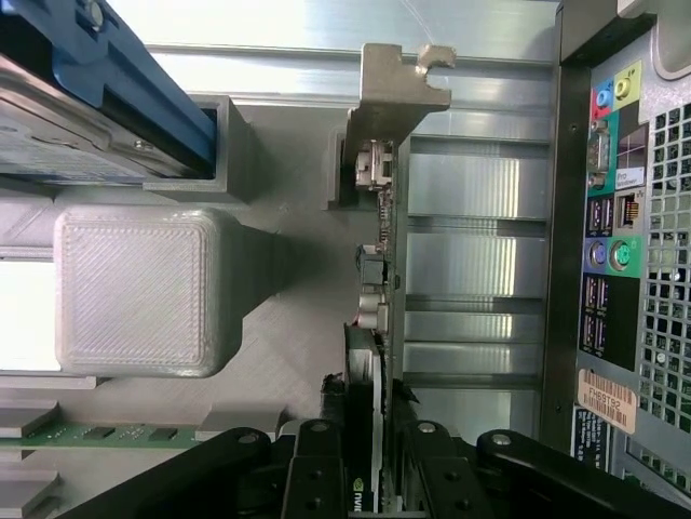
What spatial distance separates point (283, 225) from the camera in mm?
207

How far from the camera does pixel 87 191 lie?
201 mm

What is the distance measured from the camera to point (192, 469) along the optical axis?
87 millimetres

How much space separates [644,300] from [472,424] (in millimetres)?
103

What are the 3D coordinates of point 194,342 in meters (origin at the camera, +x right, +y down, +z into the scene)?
(-0.024, 0.012, 0.067)

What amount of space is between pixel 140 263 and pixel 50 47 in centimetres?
4.3

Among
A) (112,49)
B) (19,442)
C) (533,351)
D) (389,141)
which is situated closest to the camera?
(112,49)

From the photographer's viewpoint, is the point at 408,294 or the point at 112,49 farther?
the point at 408,294

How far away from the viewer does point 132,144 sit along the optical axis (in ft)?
0.390

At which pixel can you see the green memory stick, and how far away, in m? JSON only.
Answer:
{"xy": [97, 436], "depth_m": 0.193}

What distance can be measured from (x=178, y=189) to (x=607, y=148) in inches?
7.10

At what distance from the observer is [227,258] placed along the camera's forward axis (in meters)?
0.071

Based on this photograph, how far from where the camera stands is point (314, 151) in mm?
206

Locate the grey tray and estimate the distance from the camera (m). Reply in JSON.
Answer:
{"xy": [292, 325], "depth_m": 0.210}

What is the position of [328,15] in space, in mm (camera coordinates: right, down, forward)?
(-8, -123, 209)

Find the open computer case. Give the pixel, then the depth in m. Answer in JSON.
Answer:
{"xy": [610, 270], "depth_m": 0.180}

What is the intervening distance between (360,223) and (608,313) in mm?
116

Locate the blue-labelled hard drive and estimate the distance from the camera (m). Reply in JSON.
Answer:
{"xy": [97, 109], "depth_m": 0.091}

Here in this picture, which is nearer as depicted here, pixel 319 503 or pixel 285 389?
pixel 319 503

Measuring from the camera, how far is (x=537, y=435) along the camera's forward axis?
0.683 feet

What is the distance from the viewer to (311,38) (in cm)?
20.9

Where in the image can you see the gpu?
(380,217)
